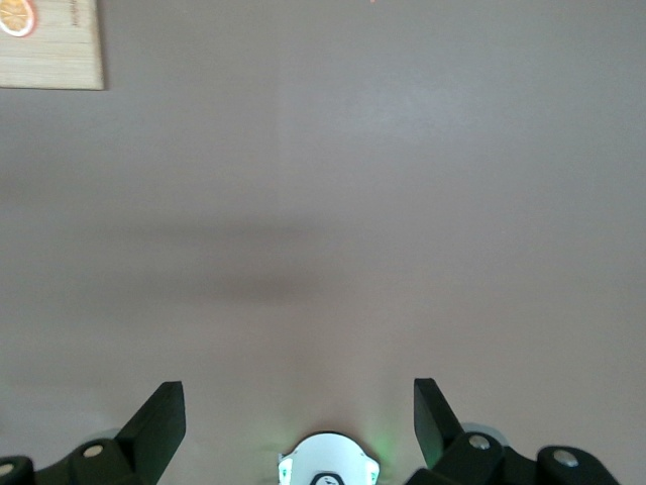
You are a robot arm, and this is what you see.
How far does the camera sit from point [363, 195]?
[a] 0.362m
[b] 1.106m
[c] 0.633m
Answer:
c
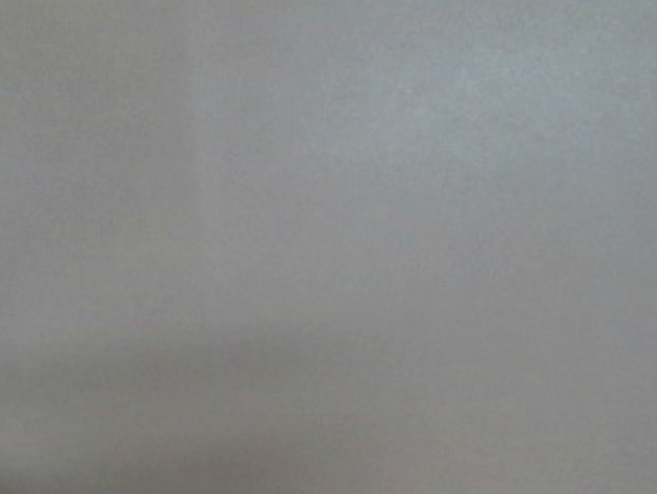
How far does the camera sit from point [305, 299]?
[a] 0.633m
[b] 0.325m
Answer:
a
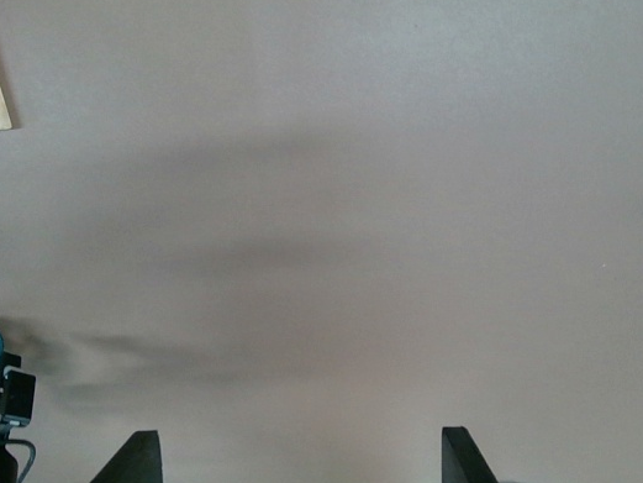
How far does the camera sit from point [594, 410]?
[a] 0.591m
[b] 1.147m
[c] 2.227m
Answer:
a
